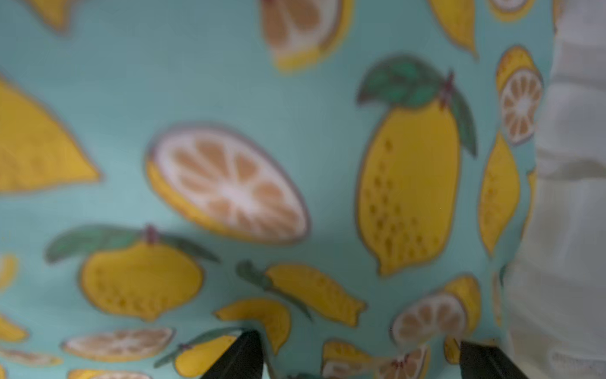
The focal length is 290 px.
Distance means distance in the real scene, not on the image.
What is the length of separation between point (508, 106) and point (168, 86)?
7.5cm

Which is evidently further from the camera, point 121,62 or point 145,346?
point 145,346

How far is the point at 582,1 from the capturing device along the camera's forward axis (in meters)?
0.068

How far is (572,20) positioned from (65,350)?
0.162 meters

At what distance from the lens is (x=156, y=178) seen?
5.8 centimetres

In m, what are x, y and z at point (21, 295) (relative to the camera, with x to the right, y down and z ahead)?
(-0.058, 0.021, 0.072)

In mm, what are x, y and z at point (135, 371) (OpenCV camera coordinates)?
(-49, 51, 98)

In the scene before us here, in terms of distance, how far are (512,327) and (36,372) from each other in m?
0.157

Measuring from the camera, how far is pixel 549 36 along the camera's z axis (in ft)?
0.212

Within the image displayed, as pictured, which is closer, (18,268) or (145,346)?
(18,268)

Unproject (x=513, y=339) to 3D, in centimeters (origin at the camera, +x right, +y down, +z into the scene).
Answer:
(8.3, 5.5, 10.3)

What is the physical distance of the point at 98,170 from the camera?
5.8cm

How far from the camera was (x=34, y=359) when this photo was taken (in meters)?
0.092

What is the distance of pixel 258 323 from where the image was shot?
0.082 meters

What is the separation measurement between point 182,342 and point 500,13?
4.48 inches

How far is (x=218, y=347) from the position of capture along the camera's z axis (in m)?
0.094

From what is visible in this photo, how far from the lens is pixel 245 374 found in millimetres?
93

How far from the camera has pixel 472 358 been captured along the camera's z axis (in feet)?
0.265
